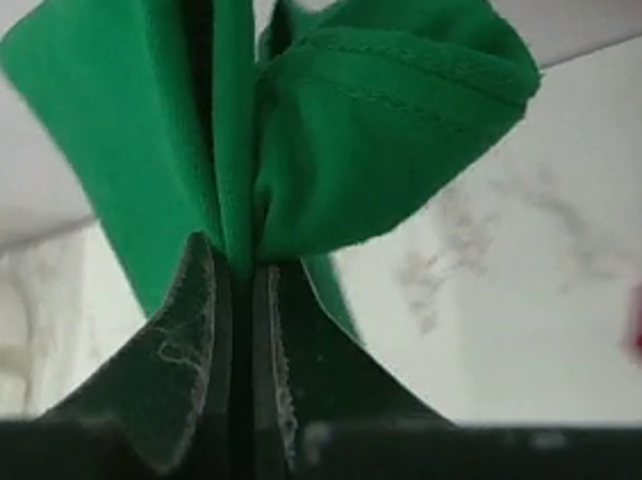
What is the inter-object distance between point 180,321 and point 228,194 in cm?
2.6

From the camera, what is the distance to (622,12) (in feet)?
1.489

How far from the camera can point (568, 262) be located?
47.9 cm

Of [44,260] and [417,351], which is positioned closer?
[417,351]

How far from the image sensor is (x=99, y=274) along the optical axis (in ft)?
2.481

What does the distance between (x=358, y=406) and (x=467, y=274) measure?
44.4 centimetres

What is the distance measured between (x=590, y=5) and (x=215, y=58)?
1.196 ft

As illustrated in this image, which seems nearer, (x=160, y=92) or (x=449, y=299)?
(x=160, y=92)

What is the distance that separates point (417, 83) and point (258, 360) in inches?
2.17

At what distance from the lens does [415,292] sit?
0.540 meters

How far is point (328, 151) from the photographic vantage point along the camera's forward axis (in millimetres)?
127

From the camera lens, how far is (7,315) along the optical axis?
80.8cm

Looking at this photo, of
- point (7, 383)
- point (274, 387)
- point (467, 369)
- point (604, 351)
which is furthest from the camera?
point (7, 383)

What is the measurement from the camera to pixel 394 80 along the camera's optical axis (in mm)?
130

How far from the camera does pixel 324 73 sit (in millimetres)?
130

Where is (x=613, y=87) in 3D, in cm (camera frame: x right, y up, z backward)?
(15.5, 8.1, -47.6)

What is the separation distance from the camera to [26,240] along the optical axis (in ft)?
2.619

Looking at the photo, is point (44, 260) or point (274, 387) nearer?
point (274, 387)

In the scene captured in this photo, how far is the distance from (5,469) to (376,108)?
102mm

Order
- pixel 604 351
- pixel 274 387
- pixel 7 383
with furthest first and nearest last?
1. pixel 7 383
2. pixel 604 351
3. pixel 274 387

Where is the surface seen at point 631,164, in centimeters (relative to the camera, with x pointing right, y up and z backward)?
(15.8, 3.9, -46.3)

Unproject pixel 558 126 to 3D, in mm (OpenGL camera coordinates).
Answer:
(130, 63, -494)

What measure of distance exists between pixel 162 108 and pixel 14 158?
1.660ft
